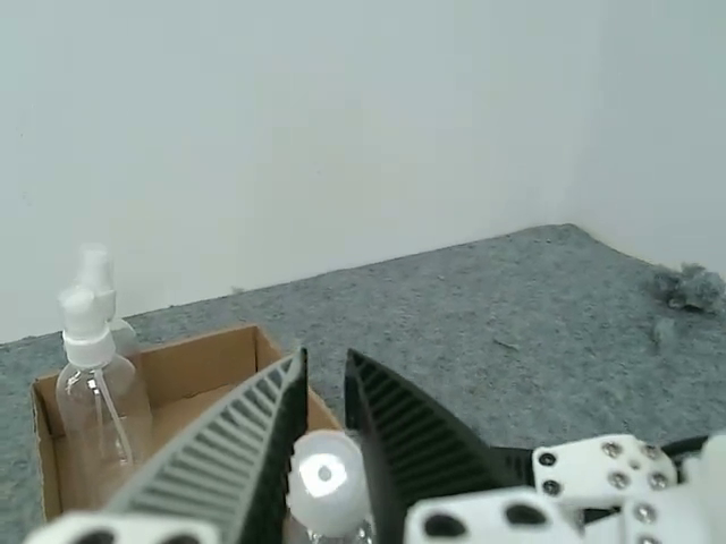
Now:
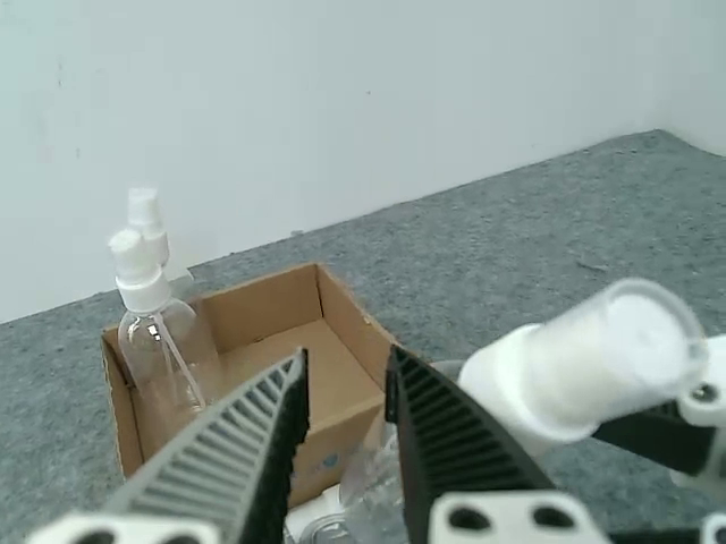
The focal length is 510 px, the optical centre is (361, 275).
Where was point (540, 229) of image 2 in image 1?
[463, 306]
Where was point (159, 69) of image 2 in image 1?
[121, 130]
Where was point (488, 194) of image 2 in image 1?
[420, 269]
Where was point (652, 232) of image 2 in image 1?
[559, 317]
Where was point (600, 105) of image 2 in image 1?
[522, 198]
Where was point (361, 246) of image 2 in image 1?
[299, 309]
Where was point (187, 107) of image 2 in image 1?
[144, 166]
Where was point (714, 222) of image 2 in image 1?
[611, 312]
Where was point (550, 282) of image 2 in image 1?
[469, 357]
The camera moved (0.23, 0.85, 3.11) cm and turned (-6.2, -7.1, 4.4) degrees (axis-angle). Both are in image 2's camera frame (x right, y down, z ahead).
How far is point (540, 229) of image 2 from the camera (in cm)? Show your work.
Match in image 1: (463, 306)
Lens distortion: small
Without the rotation = (463, 306) rotated by (6.2, 7.1, -4.4) degrees = (531, 240)
Parallax in y = 240 − 229 = 11 px
Pixels from centre = 240 − 275 = -35 px
Depth = (focal length × move down − pixels from centre × move ahead) ÷ parallax = (510 × 0.85 − (-35) × 3.11) ÷ 11 = (433.5 − (-108.85)) ÷ 11 = 542.35 ÷ 11 = 49.3 cm
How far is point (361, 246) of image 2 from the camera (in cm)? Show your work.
Match in image 1: (299, 309)
Lens distortion: small
Without the rotation = (299, 309) rotated by (6.2, 7.1, -4.4) degrees = (363, 256)
Parallax in y = 256 − 246 = 10 px
Pixels from centre = 256 − 275 = -19 px
Depth = (focal length × move down − pixels from centre × move ahead) ÷ parallax = (510 × 0.85 − (-19) × 3.11) ÷ 10 = (433.5 − (-59.09)) ÷ 10 = 492.59 ÷ 10 = 49.3 cm
